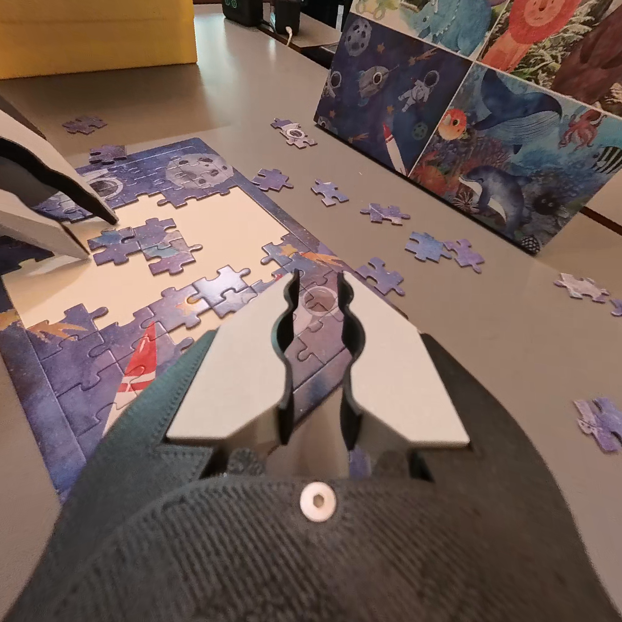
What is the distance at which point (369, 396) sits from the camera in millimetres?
73

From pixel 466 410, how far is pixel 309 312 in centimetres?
15.0

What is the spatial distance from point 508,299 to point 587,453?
0.116m

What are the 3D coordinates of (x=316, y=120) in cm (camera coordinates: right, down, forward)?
(0.8, -24.5, 36.3)

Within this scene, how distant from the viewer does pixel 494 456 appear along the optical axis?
0.061m

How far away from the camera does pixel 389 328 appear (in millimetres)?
95

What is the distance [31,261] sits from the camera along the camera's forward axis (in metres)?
0.213

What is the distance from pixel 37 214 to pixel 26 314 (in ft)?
0.210

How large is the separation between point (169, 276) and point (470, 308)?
0.768ft

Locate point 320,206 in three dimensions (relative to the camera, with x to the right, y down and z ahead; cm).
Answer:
(1.1, -10.3, 28.1)

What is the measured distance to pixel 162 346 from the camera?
0.620 ft

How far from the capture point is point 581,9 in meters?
0.204

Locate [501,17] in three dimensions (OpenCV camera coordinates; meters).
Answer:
(0.162, -0.251, 0.231)

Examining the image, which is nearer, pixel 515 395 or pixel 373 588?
pixel 373 588

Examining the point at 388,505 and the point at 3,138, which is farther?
the point at 3,138

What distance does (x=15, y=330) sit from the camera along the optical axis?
7.31 inches

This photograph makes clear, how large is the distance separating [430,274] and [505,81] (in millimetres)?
184

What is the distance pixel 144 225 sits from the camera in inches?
9.52

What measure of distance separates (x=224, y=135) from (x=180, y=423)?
0.357 metres

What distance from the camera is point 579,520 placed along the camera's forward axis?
15.7 cm
